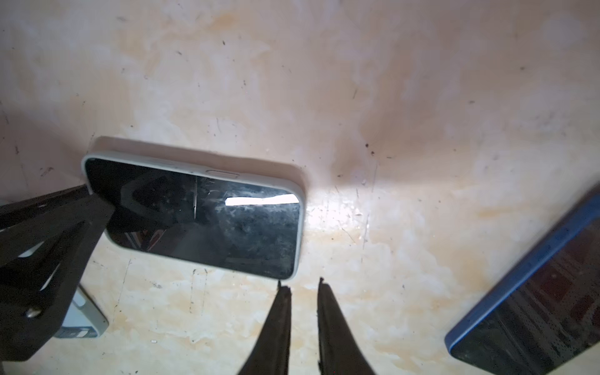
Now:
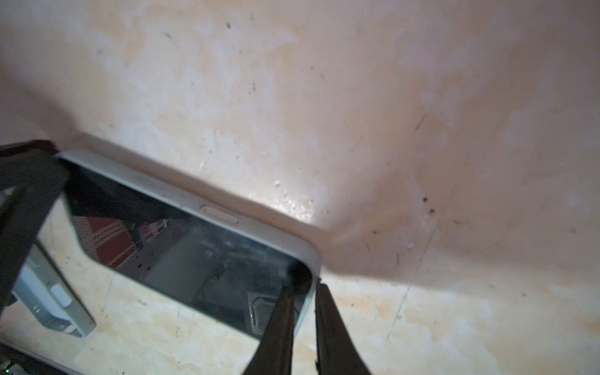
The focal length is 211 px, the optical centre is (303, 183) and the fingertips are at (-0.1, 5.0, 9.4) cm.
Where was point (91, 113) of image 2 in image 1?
[114, 118]
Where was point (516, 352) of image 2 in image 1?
[445, 248]
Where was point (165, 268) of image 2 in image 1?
[181, 239]
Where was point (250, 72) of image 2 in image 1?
[241, 73]
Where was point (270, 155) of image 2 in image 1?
[260, 130]
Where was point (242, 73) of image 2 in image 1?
[236, 74]
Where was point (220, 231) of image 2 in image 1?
[224, 186]
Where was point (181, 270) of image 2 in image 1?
[196, 237]
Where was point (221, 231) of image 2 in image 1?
[225, 185]
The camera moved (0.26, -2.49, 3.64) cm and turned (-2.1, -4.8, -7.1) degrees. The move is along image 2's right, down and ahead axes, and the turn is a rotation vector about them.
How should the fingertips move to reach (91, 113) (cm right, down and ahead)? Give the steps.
Same point in image 1: (114, 118)
Lens distortion: small
Without the rotation = (114, 118) rotated by (2.1, 4.8, 7.1) degrees = (151, 93)
Parallax in x = 151 − 91 = 60 px
Pixels from centre = 151 − 303 = -152 px
Depth = (focal length × move right − pixels from centre × move ahead) ÷ parallax = (211 × 0.26 − (-152) × 3.64) ÷ 60 = (54.86 − (-553.28)) ÷ 60 = 608.14 ÷ 60 = 10.1 cm
Right of the camera ≈ -10.3 cm
Down from the camera ≈ -3.1 cm
From the fingertips = (right, down, depth) − fingertips = (-10.3, -3.1, 10.1) − (-0.1, 5.0, 9.4) = (-10.2, -8.1, 0.7) cm
Is that point where the fingertips would close? no
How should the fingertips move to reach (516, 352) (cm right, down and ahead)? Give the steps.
Same point in image 1: (445, 248)
Lens distortion: small
Without the rotation = (445, 248) rotated by (2.1, 4.8, 7.1) degrees = (461, 262)
Parallax in y = 262 − 352 = -90 px
Pixels from centre = 262 − 183 = 79 px
Depth = (focal length × move down − pixels from centre × move ahead) ÷ parallax = (211 × (-2.49) − 79 × 3.64) ÷ (-90) = (-525.39 − 287.56) ÷ (-90) = -812.95 ÷ (-90) = 9.0 cm
Right of the camera ≈ 9.1 cm
Down from the camera ≈ 6.9 cm
From the fingertips = (right, down, depth) − fingertips = (9.1, 6.9, 9.0) − (-0.1, 5.0, 9.4) = (9.2, 1.9, -0.4) cm
Is that point where the fingertips would close? no
